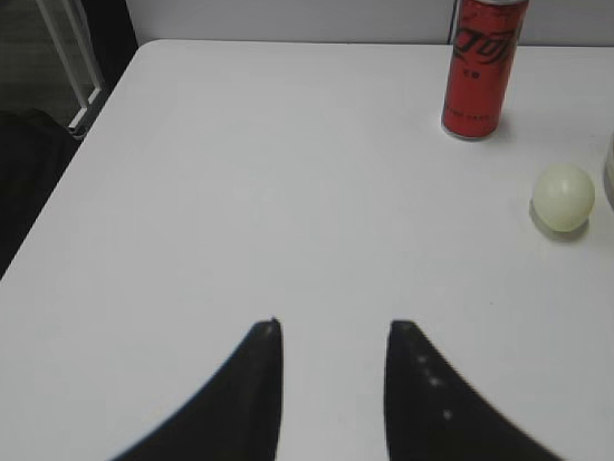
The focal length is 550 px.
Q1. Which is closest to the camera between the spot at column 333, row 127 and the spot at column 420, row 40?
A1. spot at column 333, row 127

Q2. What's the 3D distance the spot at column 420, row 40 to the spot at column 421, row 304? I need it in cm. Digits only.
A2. 37.9

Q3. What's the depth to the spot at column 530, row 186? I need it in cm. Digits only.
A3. 46.7

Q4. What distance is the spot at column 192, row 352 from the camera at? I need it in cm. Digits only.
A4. 38.7

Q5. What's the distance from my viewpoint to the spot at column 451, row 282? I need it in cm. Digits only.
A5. 40.4

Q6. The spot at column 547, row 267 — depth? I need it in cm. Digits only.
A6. 40.7

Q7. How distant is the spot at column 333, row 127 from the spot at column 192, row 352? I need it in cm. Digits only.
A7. 26.5

